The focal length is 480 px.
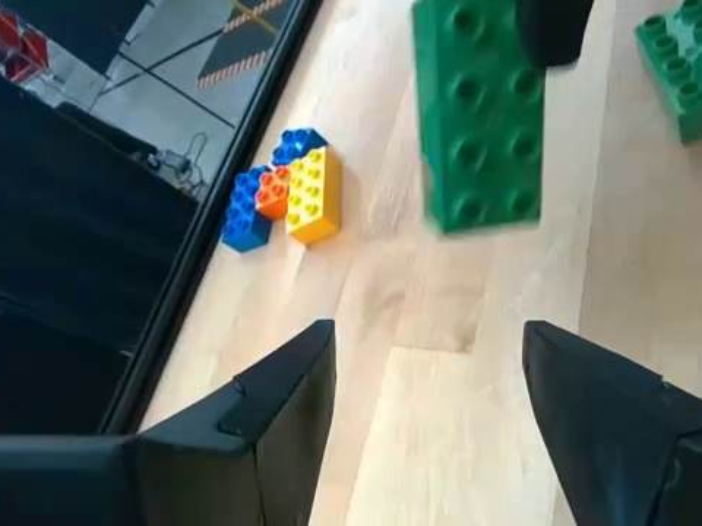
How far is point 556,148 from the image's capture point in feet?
0.787

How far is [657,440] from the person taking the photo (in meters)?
0.057

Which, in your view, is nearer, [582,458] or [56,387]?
[582,458]

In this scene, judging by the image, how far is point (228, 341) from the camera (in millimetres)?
338

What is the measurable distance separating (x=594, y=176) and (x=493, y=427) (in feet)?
0.417

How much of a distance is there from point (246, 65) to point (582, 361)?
3089 mm

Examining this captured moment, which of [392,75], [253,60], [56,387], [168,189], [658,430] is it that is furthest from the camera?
[253,60]

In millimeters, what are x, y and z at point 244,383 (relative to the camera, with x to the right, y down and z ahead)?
(-17, 19, 76)

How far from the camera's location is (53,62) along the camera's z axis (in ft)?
13.371

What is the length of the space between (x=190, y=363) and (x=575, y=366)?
321mm

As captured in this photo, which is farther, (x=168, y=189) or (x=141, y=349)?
(x=168, y=189)

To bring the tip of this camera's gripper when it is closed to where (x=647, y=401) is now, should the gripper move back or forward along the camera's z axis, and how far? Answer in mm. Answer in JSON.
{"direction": "back", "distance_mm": 44}

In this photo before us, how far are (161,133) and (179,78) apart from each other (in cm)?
56.3

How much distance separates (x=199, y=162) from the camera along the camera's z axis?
264.3 cm

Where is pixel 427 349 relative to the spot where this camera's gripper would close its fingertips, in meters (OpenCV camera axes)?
(0.020, 0.023, 0.126)

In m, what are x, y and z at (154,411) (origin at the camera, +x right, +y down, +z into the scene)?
(-0.143, 0.109, 0.355)

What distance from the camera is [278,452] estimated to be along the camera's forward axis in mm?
70

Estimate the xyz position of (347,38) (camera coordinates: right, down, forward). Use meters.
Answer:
(-0.003, -0.204, 0.433)

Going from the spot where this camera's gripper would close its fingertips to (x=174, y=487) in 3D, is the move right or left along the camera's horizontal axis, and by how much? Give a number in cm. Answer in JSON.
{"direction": "left", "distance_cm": 3.4}

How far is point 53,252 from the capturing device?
122.9 cm

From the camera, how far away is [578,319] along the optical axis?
19.4 centimetres

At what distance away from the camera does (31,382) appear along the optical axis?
3.730 ft

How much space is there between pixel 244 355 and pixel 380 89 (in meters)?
0.219

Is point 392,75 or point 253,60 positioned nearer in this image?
point 392,75

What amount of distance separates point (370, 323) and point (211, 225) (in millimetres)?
202

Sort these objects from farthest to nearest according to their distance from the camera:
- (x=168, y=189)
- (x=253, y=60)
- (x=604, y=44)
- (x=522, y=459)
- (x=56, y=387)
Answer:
(x=253, y=60) → (x=168, y=189) → (x=56, y=387) → (x=604, y=44) → (x=522, y=459)

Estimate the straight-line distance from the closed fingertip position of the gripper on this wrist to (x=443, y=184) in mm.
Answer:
46
